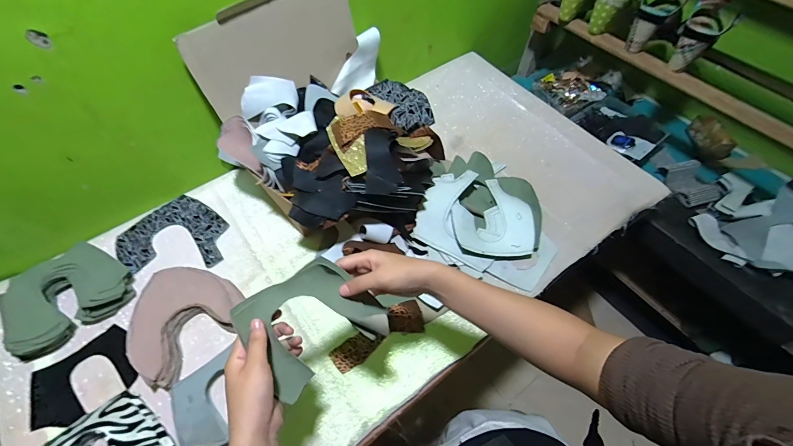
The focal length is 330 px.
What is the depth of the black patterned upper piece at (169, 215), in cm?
65.5
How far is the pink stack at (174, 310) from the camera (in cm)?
56.8
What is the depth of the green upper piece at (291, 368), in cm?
37.3
